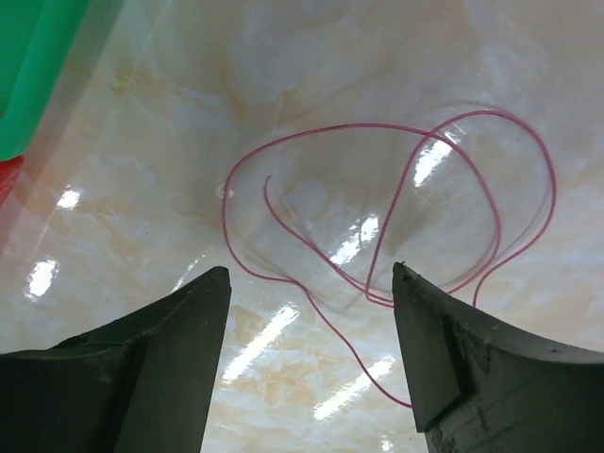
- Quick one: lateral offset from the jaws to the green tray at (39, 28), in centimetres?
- left: 6.6 cm
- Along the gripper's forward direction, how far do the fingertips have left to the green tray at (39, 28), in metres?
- 0.012 m
